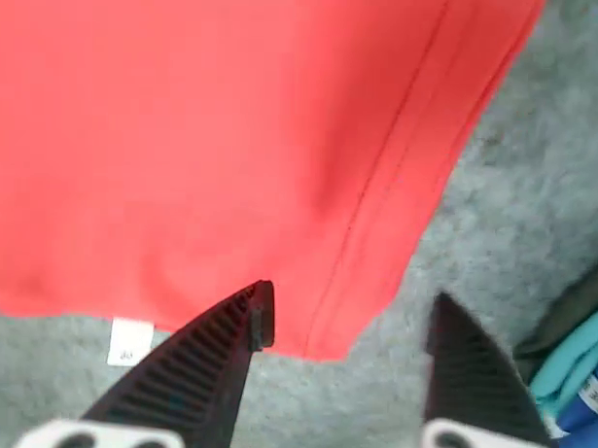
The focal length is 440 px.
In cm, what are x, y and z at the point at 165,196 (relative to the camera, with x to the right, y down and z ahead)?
(-5.1, -1.1, 17.0)

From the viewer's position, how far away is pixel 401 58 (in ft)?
0.457

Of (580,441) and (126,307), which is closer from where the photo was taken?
(580,441)

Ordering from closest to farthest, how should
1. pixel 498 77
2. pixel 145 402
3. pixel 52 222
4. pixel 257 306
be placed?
pixel 145 402 → pixel 257 306 → pixel 498 77 → pixel 52 222

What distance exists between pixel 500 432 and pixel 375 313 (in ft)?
0.409

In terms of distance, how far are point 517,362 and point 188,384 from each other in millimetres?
176

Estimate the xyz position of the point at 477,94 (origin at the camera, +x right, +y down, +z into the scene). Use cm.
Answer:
(5.9, -4.3, 14.5)

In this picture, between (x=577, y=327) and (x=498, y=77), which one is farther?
(x=577, y=327)

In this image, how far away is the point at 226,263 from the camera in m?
0.187

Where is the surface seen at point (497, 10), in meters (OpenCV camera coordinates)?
(0.059, -0.064, 0.131)

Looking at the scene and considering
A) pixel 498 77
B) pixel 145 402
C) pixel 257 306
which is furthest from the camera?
pixel 498 77

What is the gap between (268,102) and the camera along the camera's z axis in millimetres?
148

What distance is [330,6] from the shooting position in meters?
0.132

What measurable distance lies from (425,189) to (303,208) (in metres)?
0.047

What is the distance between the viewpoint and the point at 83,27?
5.42 inches

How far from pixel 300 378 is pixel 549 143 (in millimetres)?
156

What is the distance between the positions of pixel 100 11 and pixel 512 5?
124mm

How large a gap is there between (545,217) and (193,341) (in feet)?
0.461

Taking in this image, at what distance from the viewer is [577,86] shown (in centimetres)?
14.2

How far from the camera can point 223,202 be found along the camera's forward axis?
17.0 centimetres

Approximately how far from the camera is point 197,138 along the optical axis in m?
0.156

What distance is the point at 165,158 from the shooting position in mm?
161

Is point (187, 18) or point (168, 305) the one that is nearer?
point (187, 18)
